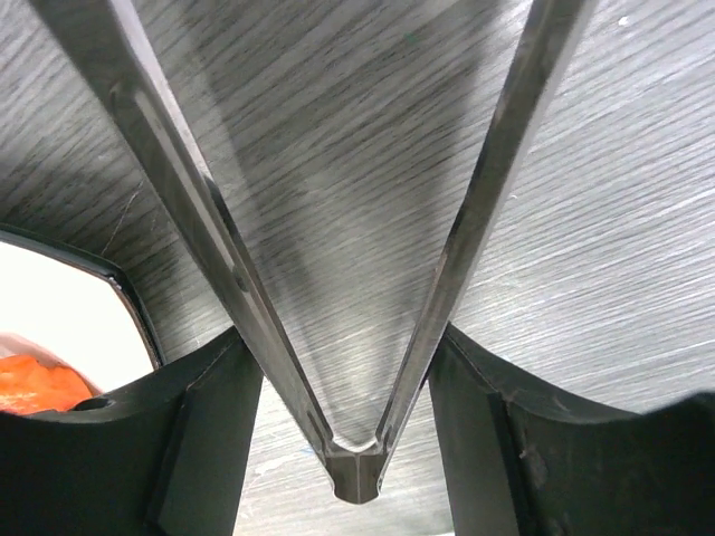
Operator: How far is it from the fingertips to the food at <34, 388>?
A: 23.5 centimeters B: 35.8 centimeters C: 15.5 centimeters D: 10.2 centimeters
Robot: D
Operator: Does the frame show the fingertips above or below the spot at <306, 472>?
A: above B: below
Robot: A
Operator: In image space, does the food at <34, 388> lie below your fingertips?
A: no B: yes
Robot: B
